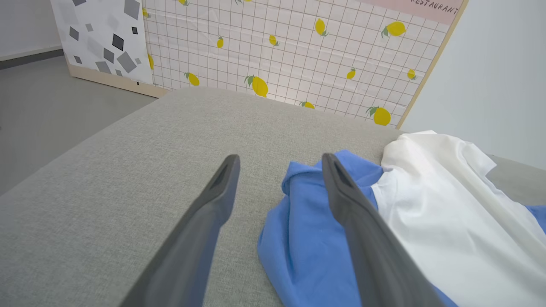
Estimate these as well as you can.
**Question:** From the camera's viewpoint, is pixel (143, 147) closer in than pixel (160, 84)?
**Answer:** Yes

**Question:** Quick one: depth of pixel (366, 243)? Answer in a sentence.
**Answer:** That's 2.5 inches.

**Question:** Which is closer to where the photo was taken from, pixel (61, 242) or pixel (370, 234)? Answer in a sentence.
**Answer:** That's pixel (370, 234).

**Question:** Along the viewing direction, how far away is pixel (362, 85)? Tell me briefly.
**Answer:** About 35.2 inches from the camera.

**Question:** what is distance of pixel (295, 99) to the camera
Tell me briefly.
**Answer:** Around 38.4 inches.

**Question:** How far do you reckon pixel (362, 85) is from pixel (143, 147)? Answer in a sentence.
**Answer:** They're about 34.4 inches apart.

